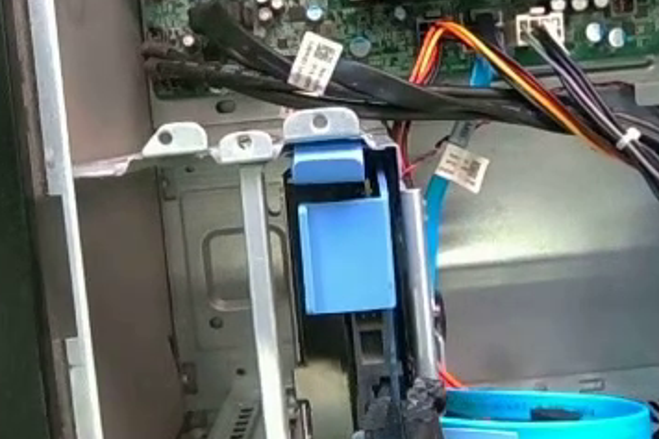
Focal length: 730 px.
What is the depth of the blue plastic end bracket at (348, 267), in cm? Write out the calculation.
Real span ≈ 2.6 cm
Edges: (342, 200), (352, 311)
Span in pixels = √((352 - 342)² + (311 - 200)²) = 111 px
Distance from the camera = focal length × real span / span in pixels = 730 × 2.6 / 111 = 17.1 cm
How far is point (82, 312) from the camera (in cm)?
16.2
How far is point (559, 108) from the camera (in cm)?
25.7
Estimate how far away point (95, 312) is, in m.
0.23
